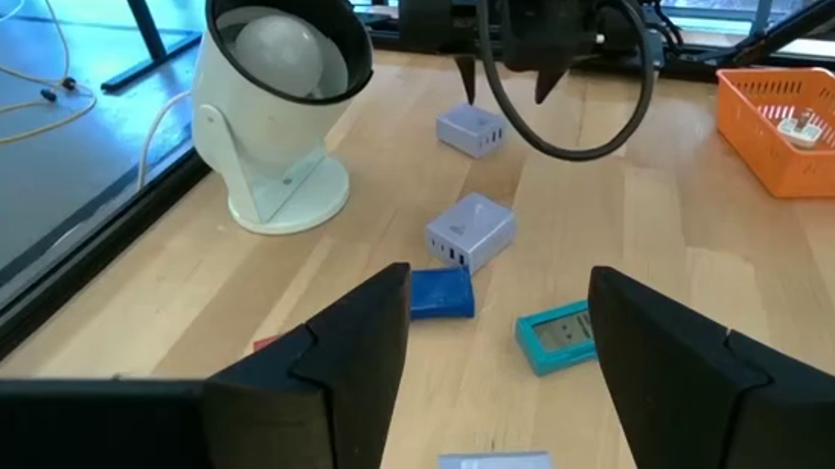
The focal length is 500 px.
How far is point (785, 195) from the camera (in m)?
0.423
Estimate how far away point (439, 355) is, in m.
0.313
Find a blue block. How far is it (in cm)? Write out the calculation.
Location: (442, 299)
Edges: (441, 270), (442, 316)
Span in the image = √((442 - 441)² + (316 - 270)²) = 46 px
Real span ≈ 3.3 cm
Distance from the camera = focal length · real span / span in the image = 500 · 3.3 / 46 = 35.9 cm
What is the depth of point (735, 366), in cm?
6.3
